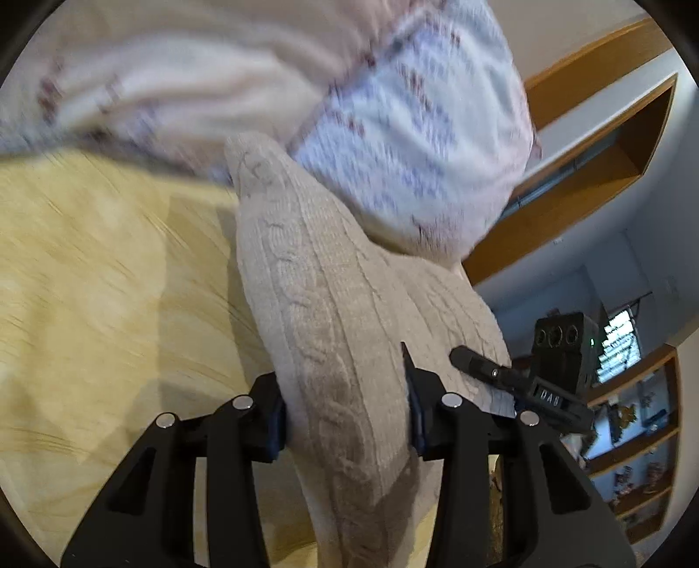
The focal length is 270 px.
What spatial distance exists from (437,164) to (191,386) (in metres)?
0.30

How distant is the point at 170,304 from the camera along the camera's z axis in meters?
0.13

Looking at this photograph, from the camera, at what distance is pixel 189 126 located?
0.14 metres

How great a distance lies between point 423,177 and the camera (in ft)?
0.90

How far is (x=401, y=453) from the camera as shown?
0.08 m

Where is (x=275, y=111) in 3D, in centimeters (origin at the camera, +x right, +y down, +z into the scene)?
(-5.8, -13.9, 17.7)

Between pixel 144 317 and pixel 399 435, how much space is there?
138 millimetres

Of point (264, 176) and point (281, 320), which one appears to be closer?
point (281, 320)

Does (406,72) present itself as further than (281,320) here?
Yes

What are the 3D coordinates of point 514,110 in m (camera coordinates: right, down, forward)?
(0.246, -0.257, 0.275)

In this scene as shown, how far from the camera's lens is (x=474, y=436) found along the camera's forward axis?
0.06 m

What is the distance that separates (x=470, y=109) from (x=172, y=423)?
14.53 inches

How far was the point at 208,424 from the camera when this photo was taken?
0.07 metres

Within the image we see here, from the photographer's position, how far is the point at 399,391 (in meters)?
0.09

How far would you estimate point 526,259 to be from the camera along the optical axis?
4.951ft

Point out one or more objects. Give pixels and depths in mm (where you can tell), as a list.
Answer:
- yellow bed sheet (88,271)
- pale patterned pillow (393,109): 217 mm
- bookcase (634,459)
- beige cable-knit garment (323,306)

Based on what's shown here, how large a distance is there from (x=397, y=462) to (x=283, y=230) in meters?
0.10

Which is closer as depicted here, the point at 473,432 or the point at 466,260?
the point at 473,432
